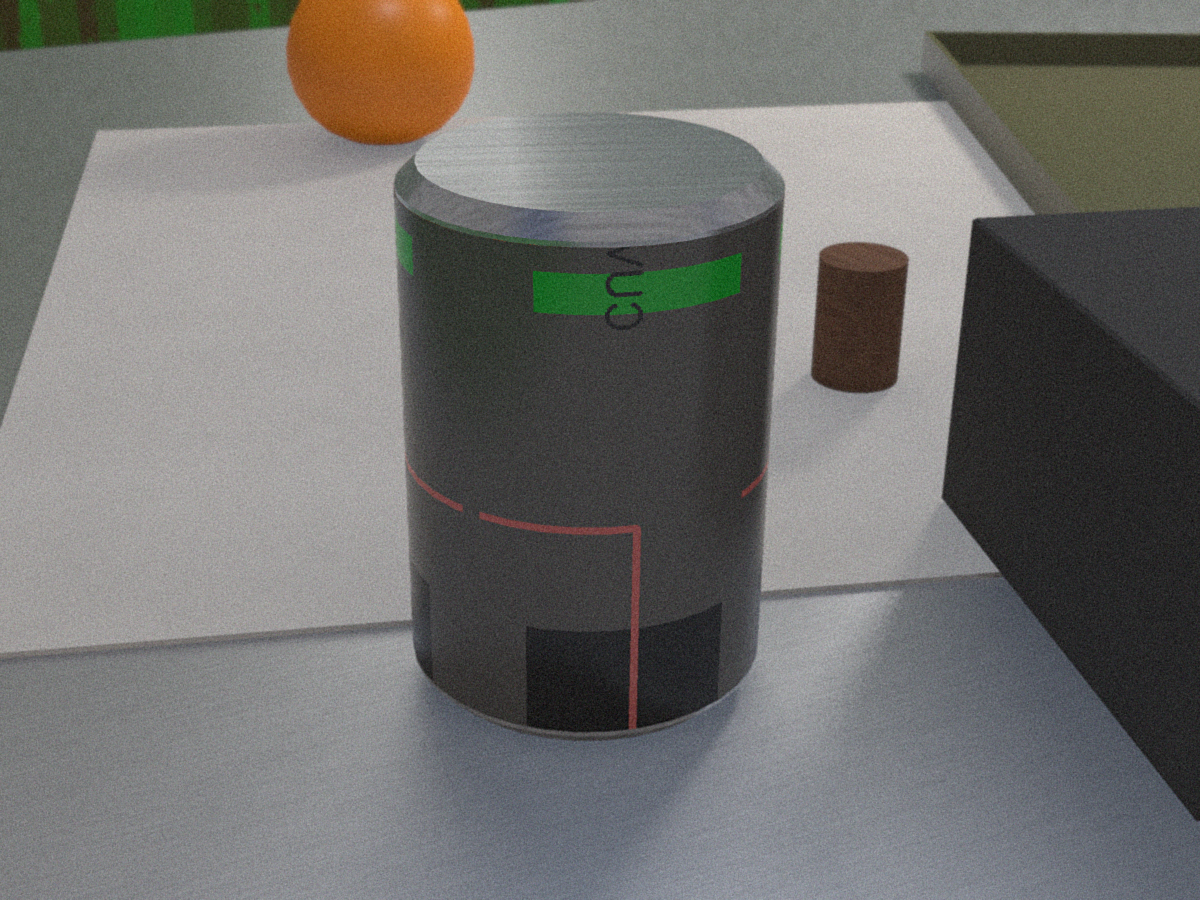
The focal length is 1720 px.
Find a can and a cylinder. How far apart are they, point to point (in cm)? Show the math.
Can: pixel (587, 415), depth ≈ 30.7 cm
Cylinder: pixel (859, 317), depth ≈ 48.8 cm
Difference across the image ≈ 8.2 cm
Depth difference = 48.8 - 30.7 = 18.1 cm
Distance = √(difference across the image² + depth difference²) = √(8.2² + 18.1²) = 19.9 cm
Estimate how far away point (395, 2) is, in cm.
68.1
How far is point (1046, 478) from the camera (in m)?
0.375
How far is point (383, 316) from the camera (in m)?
0.548
